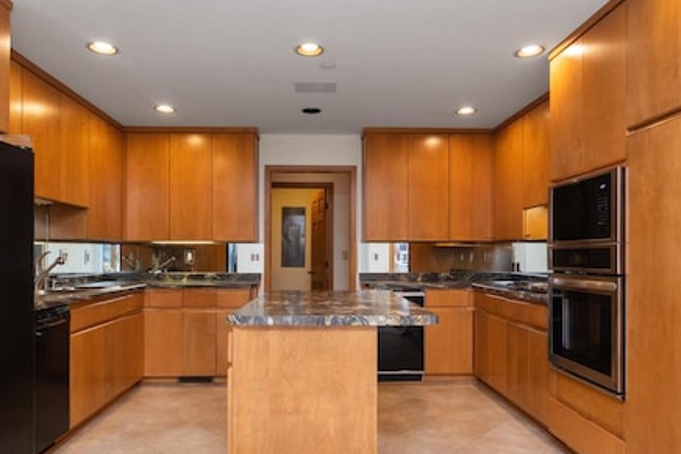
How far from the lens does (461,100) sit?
12.5 feet

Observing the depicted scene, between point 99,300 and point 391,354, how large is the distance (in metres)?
2.43

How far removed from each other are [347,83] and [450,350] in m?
2.42

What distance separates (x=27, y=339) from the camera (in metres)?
2.00

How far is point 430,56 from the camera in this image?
9.87 feet

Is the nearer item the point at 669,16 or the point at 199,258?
the point at 669,16

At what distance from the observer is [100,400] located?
310 cm

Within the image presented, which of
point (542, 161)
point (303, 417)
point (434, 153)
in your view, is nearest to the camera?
point (303, 417)

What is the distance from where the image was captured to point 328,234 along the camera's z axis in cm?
598

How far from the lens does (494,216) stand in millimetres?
4578

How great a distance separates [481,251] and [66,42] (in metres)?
3.81

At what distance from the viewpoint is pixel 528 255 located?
4184 mm

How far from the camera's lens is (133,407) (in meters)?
3.34

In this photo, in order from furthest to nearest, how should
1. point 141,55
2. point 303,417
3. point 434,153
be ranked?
point 434,153
point 141,55
point 303,417

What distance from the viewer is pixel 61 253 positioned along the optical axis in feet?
11.8

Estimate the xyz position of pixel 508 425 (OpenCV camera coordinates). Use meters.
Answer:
(1.14, 1.35, 3.10)

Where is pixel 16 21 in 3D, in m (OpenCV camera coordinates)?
(-1.71, -1.07, 2.49)

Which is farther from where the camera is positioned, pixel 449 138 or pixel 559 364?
pixel 449 138

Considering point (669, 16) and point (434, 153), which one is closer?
point (669, 16)

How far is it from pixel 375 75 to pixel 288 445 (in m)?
2.45

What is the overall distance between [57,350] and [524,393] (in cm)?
300

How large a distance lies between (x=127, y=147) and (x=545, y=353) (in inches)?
157

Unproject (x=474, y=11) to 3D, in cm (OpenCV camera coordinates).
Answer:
(67, -108, 250)
